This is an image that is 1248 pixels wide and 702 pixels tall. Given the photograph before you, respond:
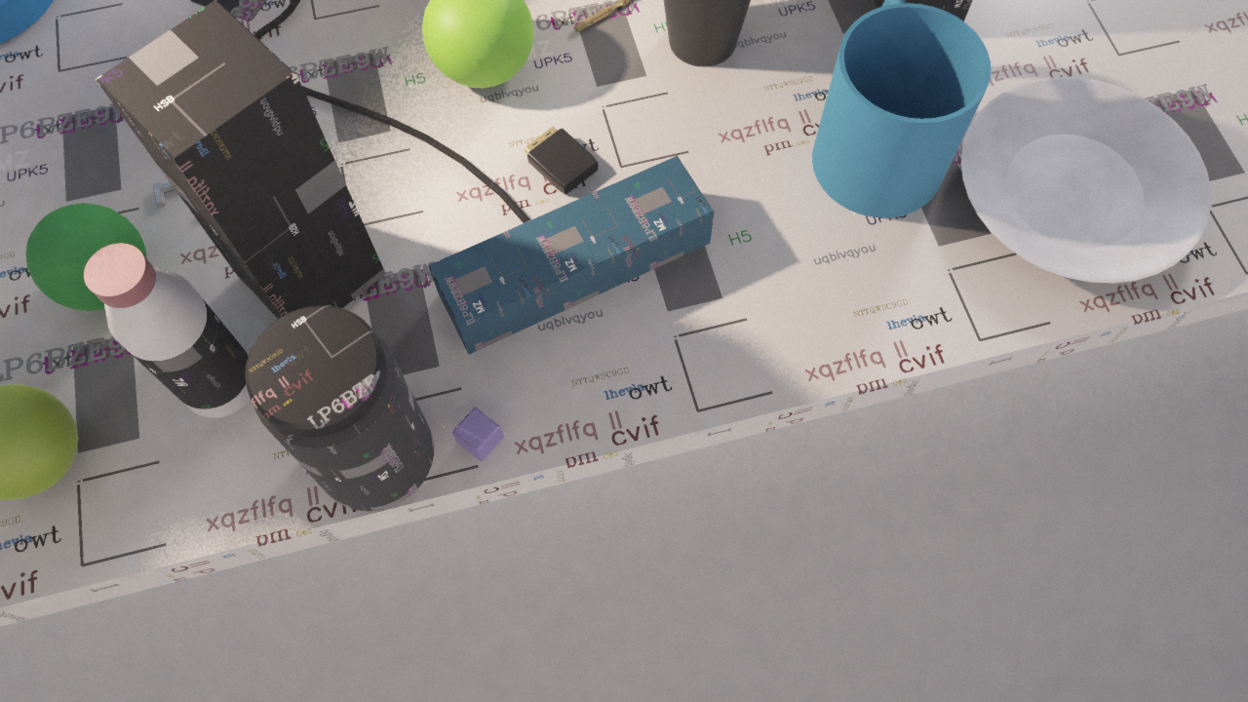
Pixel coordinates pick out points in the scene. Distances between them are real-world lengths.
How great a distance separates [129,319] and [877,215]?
457mm

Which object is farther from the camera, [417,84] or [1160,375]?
[1160,375]

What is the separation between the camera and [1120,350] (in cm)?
131.8

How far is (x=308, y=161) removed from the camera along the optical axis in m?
0.546

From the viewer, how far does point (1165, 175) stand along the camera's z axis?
69.1 centimetres

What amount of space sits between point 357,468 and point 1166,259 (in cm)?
50.8

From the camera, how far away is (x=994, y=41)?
753 mm

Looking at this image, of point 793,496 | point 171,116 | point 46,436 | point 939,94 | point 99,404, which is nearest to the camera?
point 171,116

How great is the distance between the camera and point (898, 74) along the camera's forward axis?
69.0 cm

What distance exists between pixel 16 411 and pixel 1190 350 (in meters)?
1.291

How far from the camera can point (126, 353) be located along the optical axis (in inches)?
25.79

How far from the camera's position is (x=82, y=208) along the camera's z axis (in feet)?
2.064

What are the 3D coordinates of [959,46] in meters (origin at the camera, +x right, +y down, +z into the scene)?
(0.207, -0.188, 0.640)

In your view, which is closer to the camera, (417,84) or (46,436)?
(46,436)

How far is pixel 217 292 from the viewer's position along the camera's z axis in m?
0.673

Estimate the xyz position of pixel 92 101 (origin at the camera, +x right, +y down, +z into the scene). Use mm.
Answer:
(-378, -177, 737)

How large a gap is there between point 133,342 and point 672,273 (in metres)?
0.321

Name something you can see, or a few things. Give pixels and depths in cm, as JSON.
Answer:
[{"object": "box", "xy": [572, 253], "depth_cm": 63.7}]
